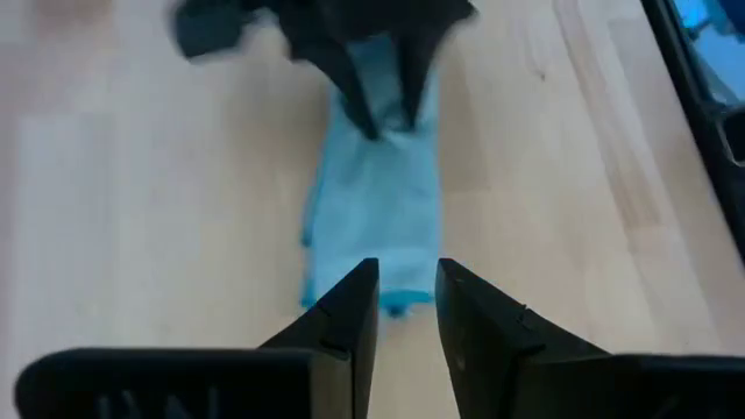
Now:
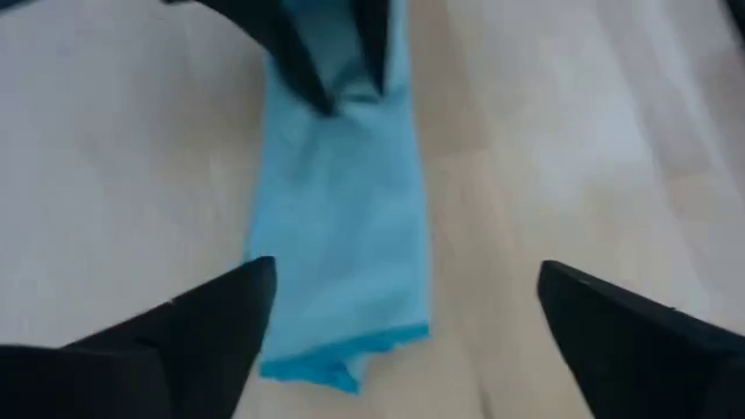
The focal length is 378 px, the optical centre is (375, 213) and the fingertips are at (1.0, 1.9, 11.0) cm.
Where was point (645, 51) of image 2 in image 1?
[617, 129]
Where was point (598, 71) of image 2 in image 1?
[579, 141]
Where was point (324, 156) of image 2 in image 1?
[368, 167]
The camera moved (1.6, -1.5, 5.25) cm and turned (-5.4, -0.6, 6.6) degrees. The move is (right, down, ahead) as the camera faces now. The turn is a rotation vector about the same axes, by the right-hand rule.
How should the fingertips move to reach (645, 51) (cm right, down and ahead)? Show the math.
Same point in image 1: (617, 129)
Lens distortion: small
With the camera's turn undone = (617, 129) rotated by (5.4, 0.6, -6.6) degrees = (616, 61)
Shift in x = 616 - 645 = -29 px
Pixels from centre = 616 - 375 = 241 px
Depth = (focal length * move right - pixels from centre * move ahead) / shift = (378 * 1.6 - 241 * 5.25) / (-29) = (604.8 - 1265.25) / (-29) = -660.45 / (-29) = 22.8 cm
Right of the camera ≈ 16.5 cm
Down from the camera ≈ -10.0 cm
Offset = (right, down, depth) - fingertips = (16.5, -10.0, 22.8) - (1.0, 1.9, 11.0) = (15.5, -11.9, 11.8) cm
Between the fingers? no
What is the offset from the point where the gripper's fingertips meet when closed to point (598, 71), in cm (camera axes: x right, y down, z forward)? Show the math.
Same point in image 1: (579, 141)
Lens distortion: small
With the camera's turn undone = (579, 141) rotated by (5.4, 0.6, -6.6) degrees = (577, 79)
Shift in x = 577 - 598 = -21 px
Pixels from centre = 577 - 375 = 202 px
Depth = (focal length * move right - pixels from centre * move ahead) / shift = (378 * 1.6 - 202 * 5.25) / (-21) = (604.8 - 1060.5) / (-21) = -455.7 / (-21) = 21.7 cm
Right of the camera ≈ 13.0 cm
Down from the camera ≈ -8.3 cm
Offset = (right, down, depth) - fingertips = (13.0, -8.3, 21.7) - (1.0, 1.9, 11.0) = (12.0, -10.2, 10.7) cm
Between the fingers? no
